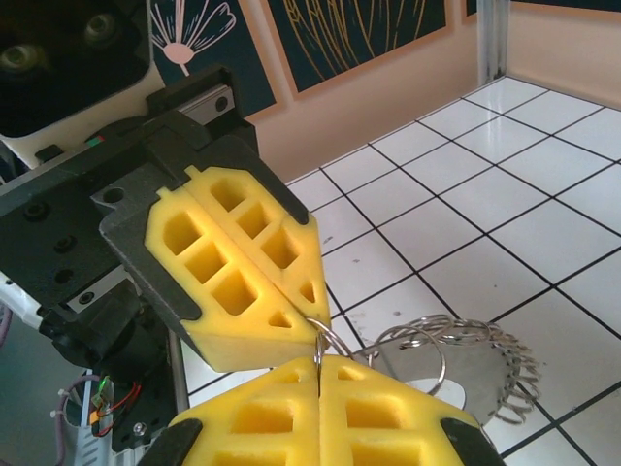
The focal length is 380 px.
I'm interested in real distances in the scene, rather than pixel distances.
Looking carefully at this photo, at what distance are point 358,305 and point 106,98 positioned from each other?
37.4 cm

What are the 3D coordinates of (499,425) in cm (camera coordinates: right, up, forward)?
(15.8, -15.8, 31.8)

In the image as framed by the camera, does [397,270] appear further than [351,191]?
No

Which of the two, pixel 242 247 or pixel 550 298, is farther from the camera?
pixel 550 298

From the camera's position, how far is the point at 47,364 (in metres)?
0.53

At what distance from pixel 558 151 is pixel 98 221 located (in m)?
0.59

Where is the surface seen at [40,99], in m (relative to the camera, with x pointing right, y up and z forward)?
(-0.072, 0.036, 0.101)

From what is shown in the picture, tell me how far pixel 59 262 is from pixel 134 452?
363 mm

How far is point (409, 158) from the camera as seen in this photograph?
62.6 cm

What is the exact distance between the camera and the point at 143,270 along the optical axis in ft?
0.33

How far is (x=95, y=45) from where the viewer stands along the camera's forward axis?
0.316 feet

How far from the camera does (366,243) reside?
51.9 cm

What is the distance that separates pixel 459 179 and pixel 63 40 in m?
0.54

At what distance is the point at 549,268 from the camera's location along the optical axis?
40.8 centimetres

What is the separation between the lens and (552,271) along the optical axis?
40.5 cm

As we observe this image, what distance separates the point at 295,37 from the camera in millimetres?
629
